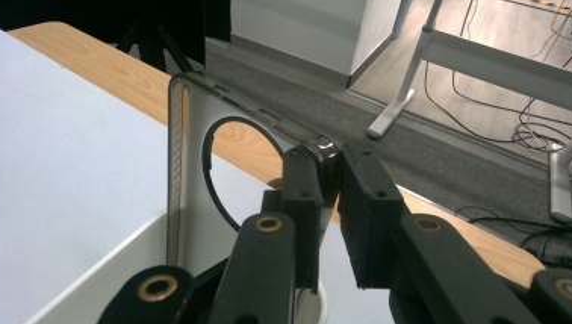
distance from camera to the spot at pixel [468, 199]: 4.0 ft
distance from camera to the case @ [191, 150]: 0.4 ft
distance from camera to the spot at pixel [96, 186]: 1.0 ft
distance from camera to the spot at pixel [177, 23]: 4.5 ft
distance from camera to the spot at pixel [332, 9]: 4.9 ft
distance from camera to the spot at pixel [456, 191]: 4.1 ft
estimated 3D distance, the spot at pixel [177, 23] to the case @ [191, 150]: 4.7 ft
the spot at pixel [161, 243] distance from lens: 0.6 ft
